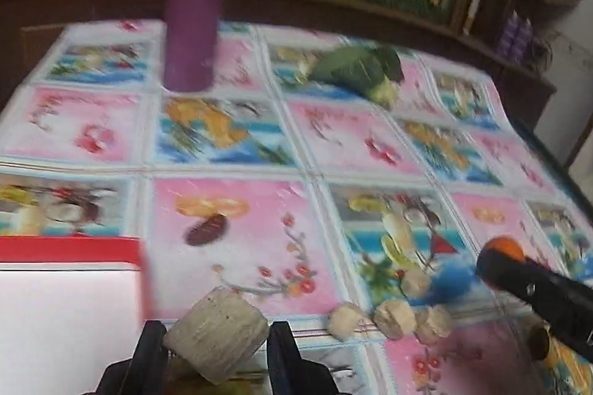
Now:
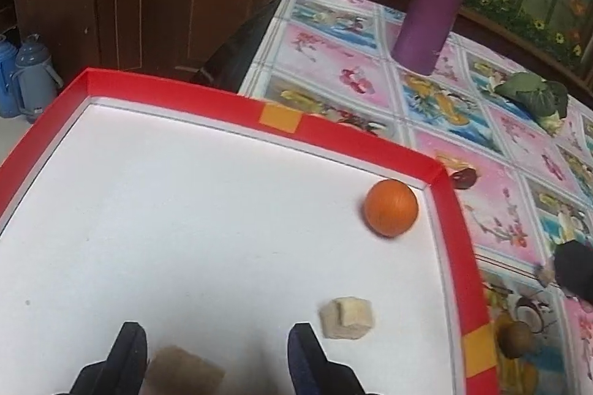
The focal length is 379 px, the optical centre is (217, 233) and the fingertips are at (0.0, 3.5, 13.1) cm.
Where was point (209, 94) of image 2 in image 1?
out of view
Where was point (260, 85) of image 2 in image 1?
out of view
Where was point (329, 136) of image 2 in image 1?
[1, 249]
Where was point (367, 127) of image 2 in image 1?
[89, 199]
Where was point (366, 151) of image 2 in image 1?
[43, 252]
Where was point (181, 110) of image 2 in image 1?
out of view
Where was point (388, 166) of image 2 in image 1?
[73, 260]
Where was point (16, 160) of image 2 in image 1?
out of view
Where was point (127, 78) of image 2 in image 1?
out of view
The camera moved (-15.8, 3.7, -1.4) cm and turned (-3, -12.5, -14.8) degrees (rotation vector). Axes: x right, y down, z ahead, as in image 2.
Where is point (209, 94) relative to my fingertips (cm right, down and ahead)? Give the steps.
Same point in image 1: out of view, so can't triangulate
Depth by eye ≈ 23.6 cm
Right of the camera ≈ -0.5 cm
Down from the camera ≈ -9.1 cm
From the fingertips = (right, down, depth) - fingertips = (-0.5, -9.1, 23.6) - (0.0, 3.5, 13.1) = (-0.5, -12.6, 10.5) cm
Between the fingers? no
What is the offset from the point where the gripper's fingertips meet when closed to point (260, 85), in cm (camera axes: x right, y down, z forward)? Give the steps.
Same point in image 1: out of view, so can't triangulate
Depth by eye ≈ 30.3 cm
Right of the camera ≈ 3.7 cm
Down from the camera ≈ -12.6 cm
From the fingertips = (right, down, depth) - fingertips = (3.7, -12.6, 30.3) - (0.0, 3.5, 13.1) = (3.7, -16.1, 17.2) cm
Between the fingers? no
